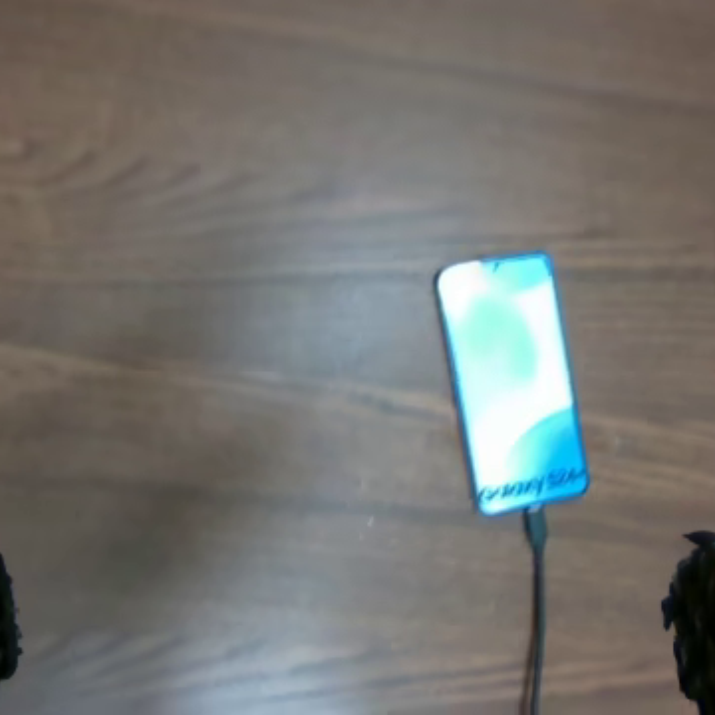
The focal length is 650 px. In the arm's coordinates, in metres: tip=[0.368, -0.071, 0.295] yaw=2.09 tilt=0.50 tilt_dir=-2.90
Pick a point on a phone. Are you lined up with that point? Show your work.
Phone: at (497, 290)
Where the gripper would land: (248, 427)
Gap right in the image ≈ 0.153 m
Gap up in the image ≈ 0.086 m
Image right, in the arm's axes = (cos(yaw), sin(yaw)) = (cos(2.09), sin(2.09)) = (-0.496, 0.868)
Image up, in the arm's axes = (-sin(yaw), cos(yaw)) = (-0.868, -0.496)
Move = gap right × image right + gap up × image up = 0.153 × (-0.496, 0.868) + 0.086 × (-0.868, -0.496) = (-0.151, 0.090) m
Target = tip + move = (0.368, -0.071) + (-0.151, 0.090) = (0.217, 0.019) m
Length of the move = √((-0.151)² + 0.090²) = 0.176 m
Lined up (within 0.02 m)? 0.176 ≥ 0.02, so no
